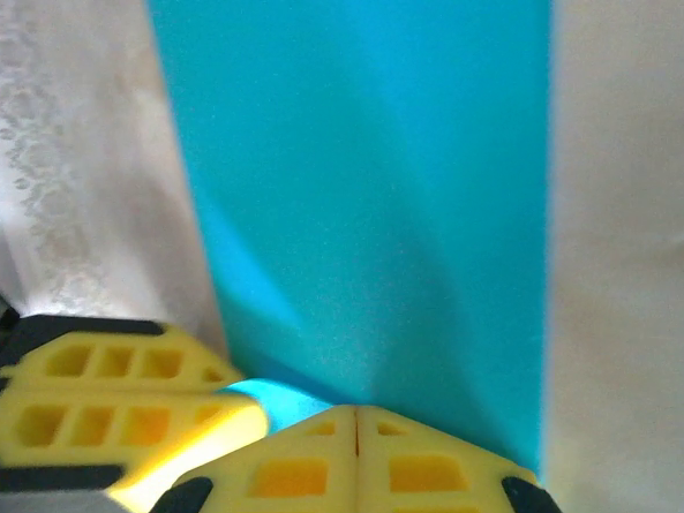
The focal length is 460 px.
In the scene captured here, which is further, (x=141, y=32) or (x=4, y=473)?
(x=141, y=32)

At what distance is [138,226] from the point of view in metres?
0.170

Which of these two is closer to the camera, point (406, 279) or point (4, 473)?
point (406, 279)

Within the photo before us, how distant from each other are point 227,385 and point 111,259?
12.1 centimetres

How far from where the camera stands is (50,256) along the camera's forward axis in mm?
336

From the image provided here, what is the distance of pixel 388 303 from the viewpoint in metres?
0.082

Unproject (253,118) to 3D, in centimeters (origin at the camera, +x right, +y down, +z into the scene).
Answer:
(-1.9, -2.9, 9.7)

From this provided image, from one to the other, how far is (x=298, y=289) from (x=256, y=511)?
52 mm

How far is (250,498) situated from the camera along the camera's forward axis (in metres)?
0.061

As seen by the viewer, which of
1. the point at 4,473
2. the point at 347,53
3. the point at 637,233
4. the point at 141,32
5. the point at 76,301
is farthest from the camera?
the point at 76,301

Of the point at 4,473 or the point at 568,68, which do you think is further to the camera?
the point at 4,473

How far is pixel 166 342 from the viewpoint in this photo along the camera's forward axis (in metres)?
0.132

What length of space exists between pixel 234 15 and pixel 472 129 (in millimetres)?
59

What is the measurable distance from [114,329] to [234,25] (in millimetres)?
91

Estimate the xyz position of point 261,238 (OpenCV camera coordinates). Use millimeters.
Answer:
(-19, -4, 109)

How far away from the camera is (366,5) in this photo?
0.068m

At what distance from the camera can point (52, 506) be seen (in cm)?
9.9

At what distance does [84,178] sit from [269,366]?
5.61 inches

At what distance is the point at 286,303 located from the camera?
10.8 centimetres

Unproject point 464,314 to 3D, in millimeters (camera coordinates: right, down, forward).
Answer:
(19, 9, 70)

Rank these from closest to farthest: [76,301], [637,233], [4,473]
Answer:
1. [637,233]
2. [4,473]
3. [76,301]

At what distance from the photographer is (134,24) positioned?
0.126m

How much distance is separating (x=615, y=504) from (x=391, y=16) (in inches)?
2.95
